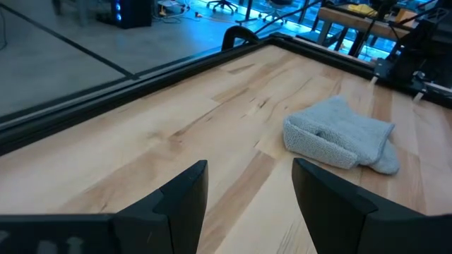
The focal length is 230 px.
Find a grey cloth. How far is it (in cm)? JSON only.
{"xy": [337, 137], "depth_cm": 30.4}
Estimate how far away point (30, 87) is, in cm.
148.3
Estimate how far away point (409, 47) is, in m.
0.545
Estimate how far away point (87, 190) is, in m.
0.215
